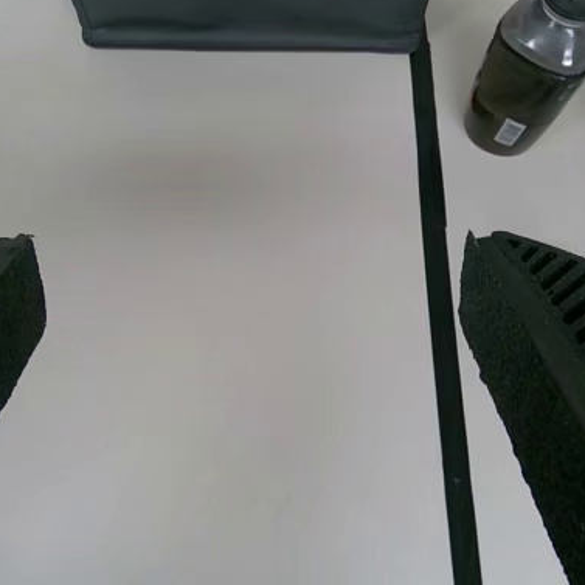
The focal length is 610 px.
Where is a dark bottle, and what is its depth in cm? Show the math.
Location: (554, 34)
Opposite edges: (499, 21), (581, 82)
Span in pixels = sqrt((581 - 499)**2 + (82 - 21)**2) = 102 px
True span ~ 6.8 cm
Distance from the camera = focal length * true span / span in pixels = 610 * 6.8 / 102 = 40.7 cm
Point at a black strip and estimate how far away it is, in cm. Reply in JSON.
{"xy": [461, 522], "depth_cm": 38.7}
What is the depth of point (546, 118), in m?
0.45
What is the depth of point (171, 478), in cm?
39.8
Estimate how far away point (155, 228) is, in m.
0.47
